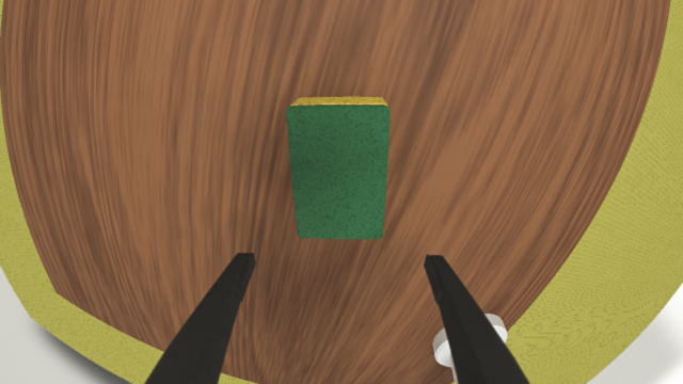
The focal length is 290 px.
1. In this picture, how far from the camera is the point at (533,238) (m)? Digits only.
0.230
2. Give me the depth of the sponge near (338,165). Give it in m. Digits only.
0.168
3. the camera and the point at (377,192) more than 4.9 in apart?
yes
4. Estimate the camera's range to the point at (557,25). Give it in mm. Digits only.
146
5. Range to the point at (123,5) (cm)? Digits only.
14.9
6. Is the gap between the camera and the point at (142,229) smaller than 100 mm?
no
